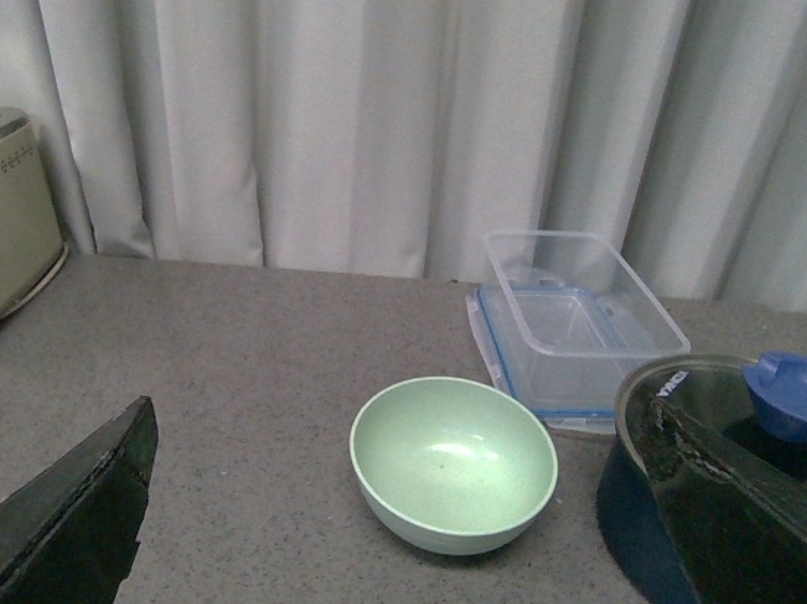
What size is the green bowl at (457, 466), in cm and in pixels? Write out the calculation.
True span ≈ 13.2 cm
Opposite edges: (381, 392), (520, 531)
Span in the image = √((520 - 381)² + (531 - 392)²) = 197 px
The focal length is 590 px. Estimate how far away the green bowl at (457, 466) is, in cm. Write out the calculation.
Depth = focal length × true span / span in the image = 590 × 13.2 / 197 = 39.5 cm
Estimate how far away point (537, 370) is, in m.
0.46
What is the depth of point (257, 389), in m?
0.52
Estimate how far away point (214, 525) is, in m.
0.40
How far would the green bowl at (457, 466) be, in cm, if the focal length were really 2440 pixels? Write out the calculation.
Depth = focal length × true span / span in the image = 2440 × 13.2 / 197 = 163.5 cm
